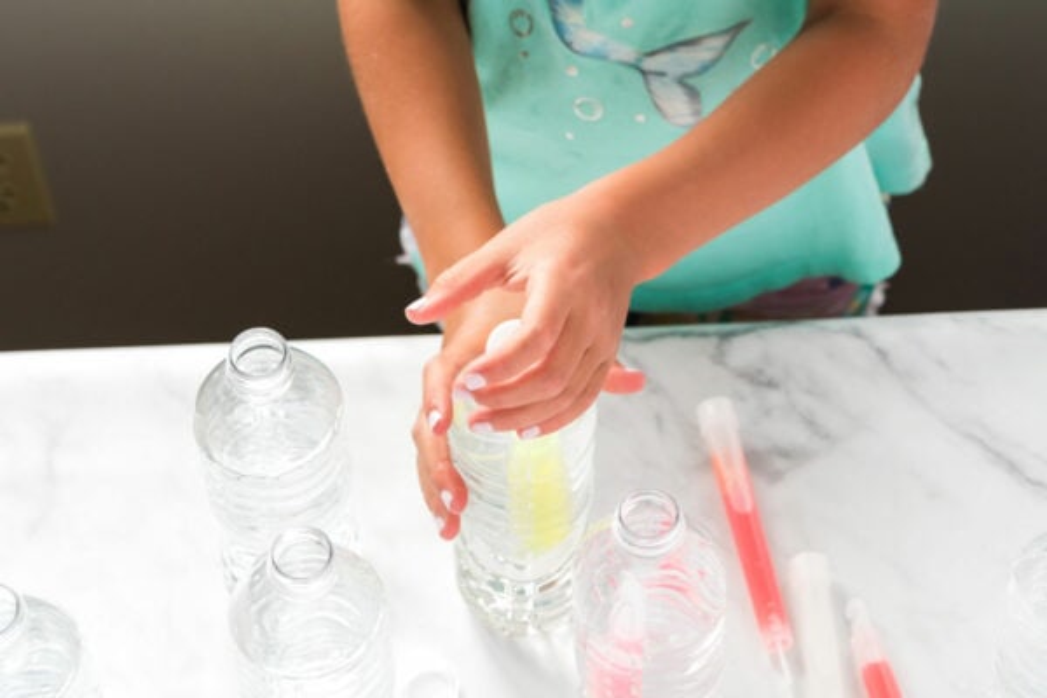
please estimate depth for the clear plastic water bottle @ x=522, y=517 about 1026 mm
Wider than 100 mm? I mean the clear plastic water bottle @ x=522, y=517. (yes/no) no
